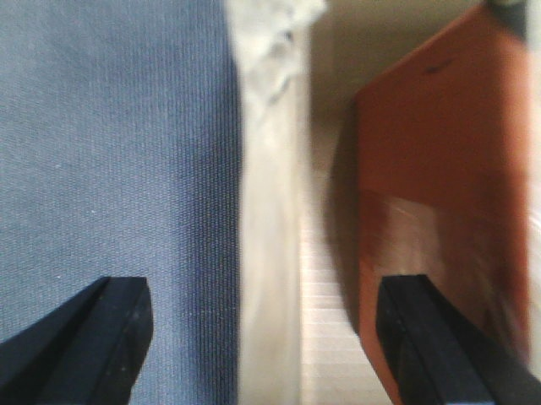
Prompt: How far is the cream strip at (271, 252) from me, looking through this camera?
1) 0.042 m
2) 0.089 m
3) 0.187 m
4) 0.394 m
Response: 3)

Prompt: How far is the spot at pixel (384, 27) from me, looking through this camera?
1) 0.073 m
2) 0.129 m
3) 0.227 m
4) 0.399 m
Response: 3)

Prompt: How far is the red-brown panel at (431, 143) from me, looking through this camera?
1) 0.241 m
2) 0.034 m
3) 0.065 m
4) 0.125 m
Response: 4)

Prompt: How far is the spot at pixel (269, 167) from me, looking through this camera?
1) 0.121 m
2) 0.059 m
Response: 1)

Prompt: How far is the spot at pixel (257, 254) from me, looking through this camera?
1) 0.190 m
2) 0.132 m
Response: 1)

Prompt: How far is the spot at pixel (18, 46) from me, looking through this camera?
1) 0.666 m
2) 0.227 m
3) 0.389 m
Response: 2)

